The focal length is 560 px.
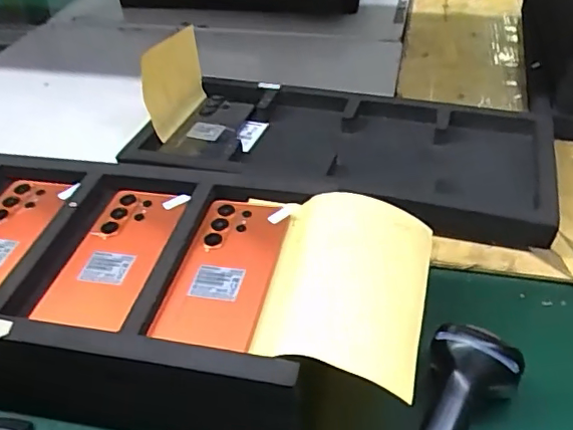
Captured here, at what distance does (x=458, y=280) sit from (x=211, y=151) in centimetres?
33.2

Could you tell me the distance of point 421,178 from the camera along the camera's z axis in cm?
64.3

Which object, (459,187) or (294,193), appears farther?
(459,187)

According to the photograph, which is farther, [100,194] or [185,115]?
[185,115]

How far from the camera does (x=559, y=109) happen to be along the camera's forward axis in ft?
2.382

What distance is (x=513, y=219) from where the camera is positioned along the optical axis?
554 millimetres

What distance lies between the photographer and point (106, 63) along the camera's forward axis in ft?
3.938

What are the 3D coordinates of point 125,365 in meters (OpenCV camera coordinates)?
(-0.115, 0.108, 0.402)

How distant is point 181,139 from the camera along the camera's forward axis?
73.8cm

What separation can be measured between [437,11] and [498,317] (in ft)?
2.604

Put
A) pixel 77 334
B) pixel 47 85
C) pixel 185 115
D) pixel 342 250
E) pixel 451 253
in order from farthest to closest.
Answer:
pixel 47 85, pixel 185 115, pixel 451 253, pixel 342 250, pixel 77 334

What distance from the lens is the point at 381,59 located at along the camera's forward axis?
1.054 m

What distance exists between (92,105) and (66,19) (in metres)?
0.368

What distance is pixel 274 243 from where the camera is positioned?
501mm

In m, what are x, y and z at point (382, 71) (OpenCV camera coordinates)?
(0.186, -0.275, 1.081)

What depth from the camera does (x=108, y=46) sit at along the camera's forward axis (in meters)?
1.171

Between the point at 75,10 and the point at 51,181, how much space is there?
766 mm

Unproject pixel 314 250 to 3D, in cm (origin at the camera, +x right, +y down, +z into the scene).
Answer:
(2.6, 3.2, 51.1)

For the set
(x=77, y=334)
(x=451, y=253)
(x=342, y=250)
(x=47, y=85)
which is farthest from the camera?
(x=47, y=85)

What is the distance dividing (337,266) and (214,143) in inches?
11.29

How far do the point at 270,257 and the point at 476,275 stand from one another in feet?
0.717

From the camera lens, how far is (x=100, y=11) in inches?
46.09

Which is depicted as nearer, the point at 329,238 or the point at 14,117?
the point at 329,238
